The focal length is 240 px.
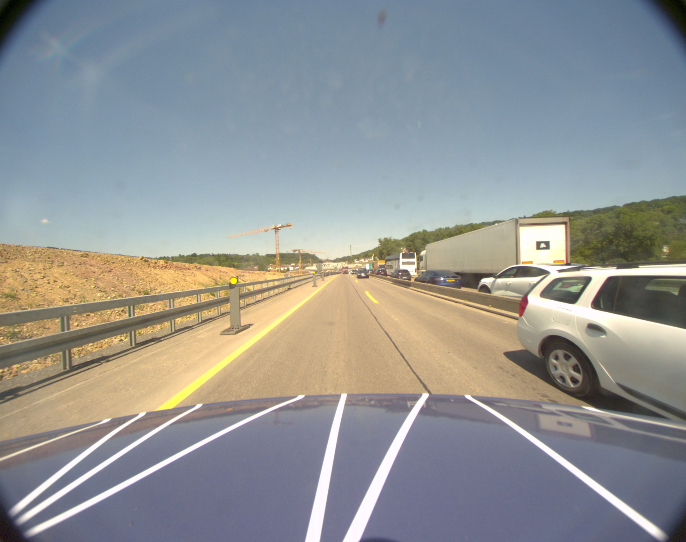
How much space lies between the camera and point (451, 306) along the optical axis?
10219mm

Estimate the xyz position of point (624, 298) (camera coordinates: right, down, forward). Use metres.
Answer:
(3.39, 0.30, 2.92)

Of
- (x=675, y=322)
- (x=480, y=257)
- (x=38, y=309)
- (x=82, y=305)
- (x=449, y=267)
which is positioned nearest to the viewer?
(x=675, y=322)

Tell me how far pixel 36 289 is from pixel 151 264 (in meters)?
8.22

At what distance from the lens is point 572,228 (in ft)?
38.4

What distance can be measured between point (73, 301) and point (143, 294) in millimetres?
3348

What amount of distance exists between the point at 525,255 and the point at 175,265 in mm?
23825

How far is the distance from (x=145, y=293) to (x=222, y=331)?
30.8 feet

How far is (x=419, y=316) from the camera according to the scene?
27.2ft

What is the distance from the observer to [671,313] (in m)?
2.87

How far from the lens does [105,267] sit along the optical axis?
1334cm

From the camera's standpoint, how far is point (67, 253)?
12.8 m

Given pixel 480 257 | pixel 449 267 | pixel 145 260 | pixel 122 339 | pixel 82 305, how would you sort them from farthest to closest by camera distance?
pixel 449 267 → pixel 145 260 → pixel 480 257 → pixel 82 305 → pixel 122 339

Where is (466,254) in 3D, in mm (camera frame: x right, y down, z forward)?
(8691, -1385, 17077)

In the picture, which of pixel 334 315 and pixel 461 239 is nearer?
pixel 334 315

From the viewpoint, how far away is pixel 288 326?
24.9 feet

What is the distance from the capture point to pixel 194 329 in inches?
306

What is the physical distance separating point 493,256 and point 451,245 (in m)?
5.69

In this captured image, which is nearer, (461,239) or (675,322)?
(675,322)

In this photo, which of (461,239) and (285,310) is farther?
(461,239)

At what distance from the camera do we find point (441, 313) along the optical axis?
865 centimetres

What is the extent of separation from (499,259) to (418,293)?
16.0 feet

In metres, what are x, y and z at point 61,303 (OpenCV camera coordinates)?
(-11.00, 1.15, 9.37)
